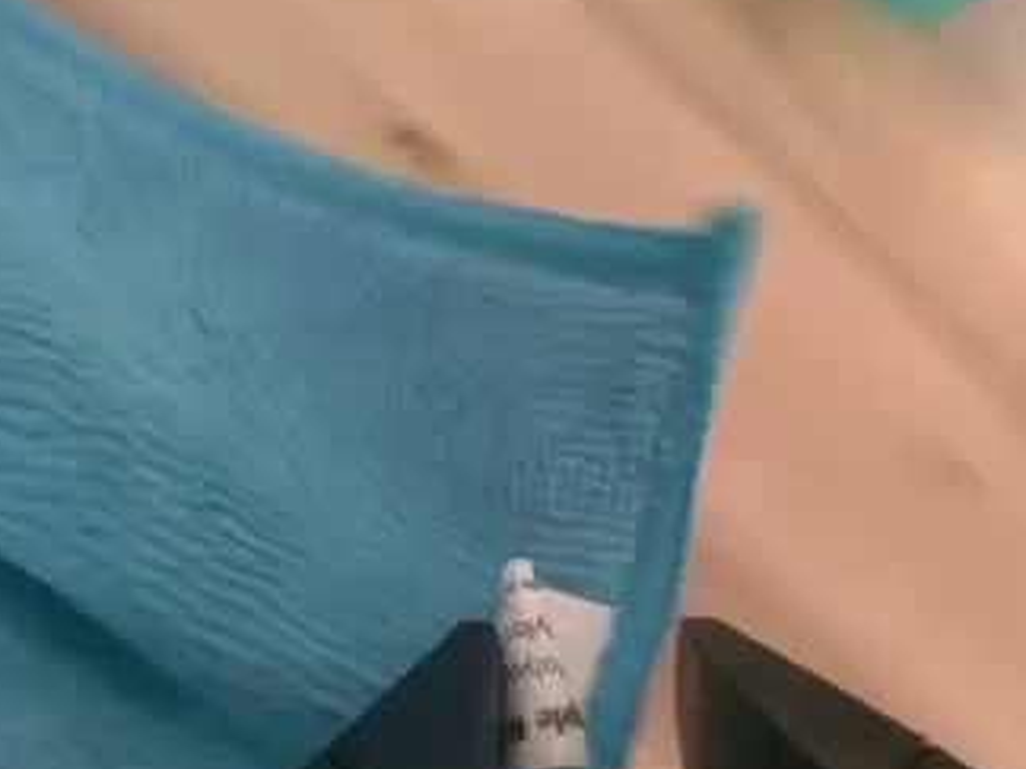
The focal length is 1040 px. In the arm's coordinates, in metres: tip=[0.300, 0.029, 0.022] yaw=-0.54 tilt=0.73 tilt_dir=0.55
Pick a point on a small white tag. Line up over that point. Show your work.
Small white tag: at (547, 675)
Going straight down, the gripper lands at: (581, 653)
Gap right in the picture ≈ -0.004 m
Gap up in the picture ≈ -0.003 m
Picture right, in the arm's axes = (cos(yaw), sin(yaw)) = (cos(-0.54), sin(-0.54)) = (0.858, -0.514)
Picture up, in the arm's axes = (-sin(yaw), cos(yaw)) = (0.514, 0.858)
Move = gap right × picture right + gap up × picture up = -0.004 × (0.858, -0.514) + (-0.003) × (0.514, 0.858) = (-0.005, -0.001) m
New position = tip + move = (0.300, 0.029) + (-0.005, -0.001) = (0.295, 0.028) m
Length of the move = √((-0.005)² + (-0.001)²) = 0.005 m
Already lined up (within 0.02 m)? 0.005 < 0.02, so yes
